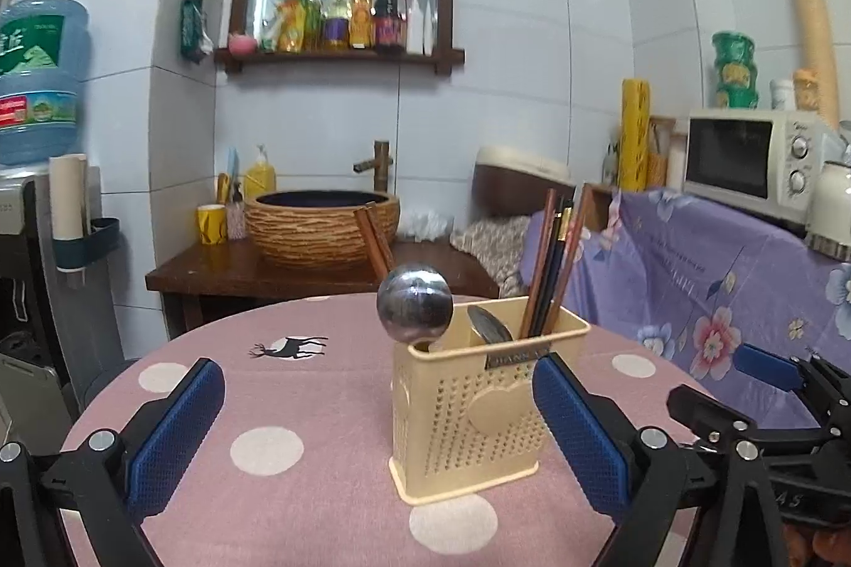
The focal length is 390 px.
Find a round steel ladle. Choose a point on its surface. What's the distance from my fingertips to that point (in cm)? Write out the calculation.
Where the fingertips would meet: pixel (377, 349), depth ≈ 13.1 cm
Round steel ladle: pixel (413, 310), depth ≈ 23.0 cm
Forward = object depth − fingertip depth = 23.0 − 13.1 = 9.9 cm
Right of the fingertips ≈ 2.2 cm
Down from the fingertips ≈ 0.2 cm
Total distance = √(forward² + right² + down²) = √(9.9² + 2.2² + 0.2²) = 10.1 cm
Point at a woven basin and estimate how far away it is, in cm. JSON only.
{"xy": [321, 230], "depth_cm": 78.7}
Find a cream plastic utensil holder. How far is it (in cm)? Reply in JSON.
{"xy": [465, 412], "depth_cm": 24.5}
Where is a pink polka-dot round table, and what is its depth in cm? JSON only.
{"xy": [315, 506], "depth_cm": 26.2}
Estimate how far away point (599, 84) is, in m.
1.120
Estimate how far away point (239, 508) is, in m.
0.249
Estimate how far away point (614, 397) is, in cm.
38.9
